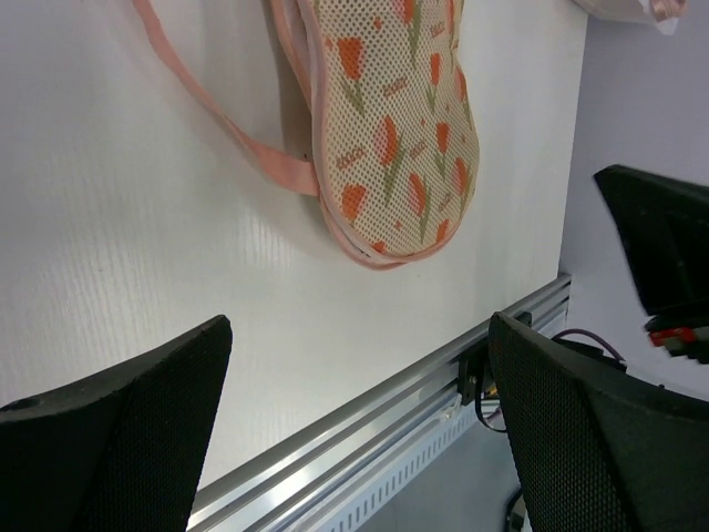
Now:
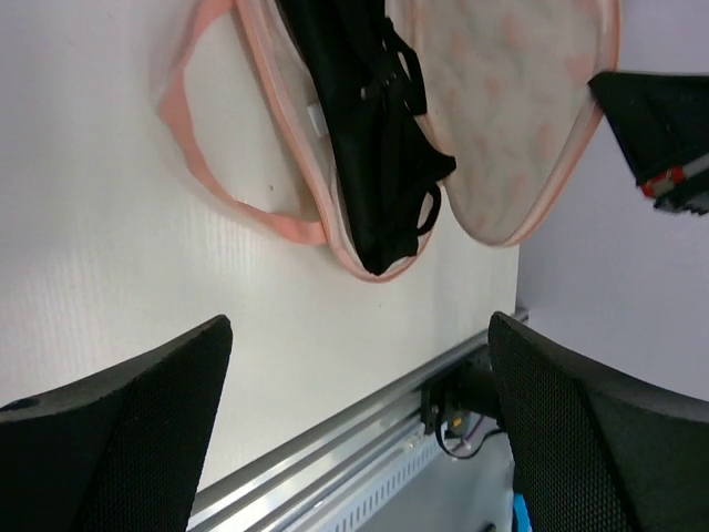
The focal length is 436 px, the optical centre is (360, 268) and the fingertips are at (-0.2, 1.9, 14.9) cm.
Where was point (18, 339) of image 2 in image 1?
[49, 327]
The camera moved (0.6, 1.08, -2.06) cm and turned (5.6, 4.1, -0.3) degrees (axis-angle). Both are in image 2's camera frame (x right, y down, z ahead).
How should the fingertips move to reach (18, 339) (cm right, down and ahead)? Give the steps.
Same point in image 1: (49, 327)
Lens distortion: small
Without the rotation = (49, 327) rotated by (-5.6, -4.1, 0.3) degrees = (-8, 374)
Shift in y = 374 - 339 = 35 px
Pixels from centre = 374 - 268 = 106 px
Depth = (focal length * move down - pixels from centre * move ahead) / shift = (436 * 1.08 - 106 * (-2.06)) / 35 = (470.88 - (-218.36)) / 35 = 689.24 / 35 = 19.7 cm
Right of the camera ~ -15.7 cm
Down from the camera ~ 3.3 cm
From the fingertips = (right, down, depth) - fingertips = (-15.7, 3.3, 19.7) - (-0.2, 1.9, 14.9) = (-15.5, 1.4, 4.8) cm
Between the fingers? no
